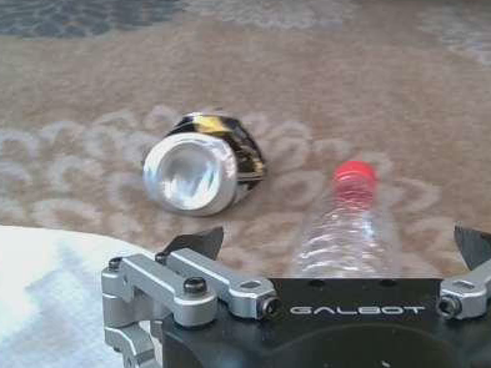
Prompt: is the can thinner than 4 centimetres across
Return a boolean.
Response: false

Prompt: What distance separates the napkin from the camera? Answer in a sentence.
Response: The napkin has a depth from the camera of 24.1 centimetres.

